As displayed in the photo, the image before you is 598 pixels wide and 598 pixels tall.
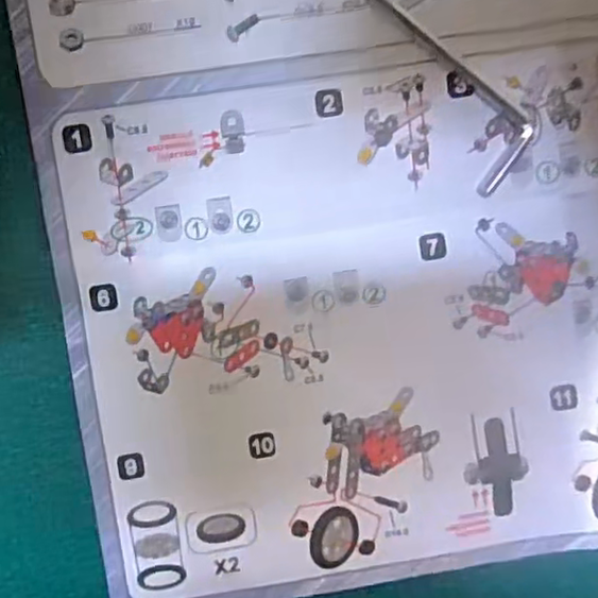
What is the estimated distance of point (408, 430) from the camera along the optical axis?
168 millimetres

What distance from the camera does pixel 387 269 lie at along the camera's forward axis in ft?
0.53

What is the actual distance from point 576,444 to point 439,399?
0.03m

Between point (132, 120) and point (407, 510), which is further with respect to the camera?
point (407, 510)

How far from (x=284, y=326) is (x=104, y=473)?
0.05 m

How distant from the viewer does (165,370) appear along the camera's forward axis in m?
0.15

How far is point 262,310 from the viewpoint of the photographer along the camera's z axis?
0.510ft

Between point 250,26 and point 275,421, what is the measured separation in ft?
0.29

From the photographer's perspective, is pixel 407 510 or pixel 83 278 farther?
pixel 407 510

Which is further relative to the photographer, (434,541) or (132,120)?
(434,541)

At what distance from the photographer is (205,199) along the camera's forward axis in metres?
0.15

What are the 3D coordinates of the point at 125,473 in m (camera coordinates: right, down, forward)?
(-0.040, 0.040, 0.154)

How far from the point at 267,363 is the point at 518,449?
0.06m

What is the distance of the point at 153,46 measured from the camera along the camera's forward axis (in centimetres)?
13.8

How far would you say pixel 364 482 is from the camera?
168 mm

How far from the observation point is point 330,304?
6.26 inches

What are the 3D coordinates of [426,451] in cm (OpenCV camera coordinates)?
(2.9, 3.6, 17.0)

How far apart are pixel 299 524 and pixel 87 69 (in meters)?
0.11

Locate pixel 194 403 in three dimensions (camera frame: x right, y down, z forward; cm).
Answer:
(-2.4, 2.4, 15.5)

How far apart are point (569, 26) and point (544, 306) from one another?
0.208 ft

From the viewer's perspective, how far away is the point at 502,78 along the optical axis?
15.8 centimetres
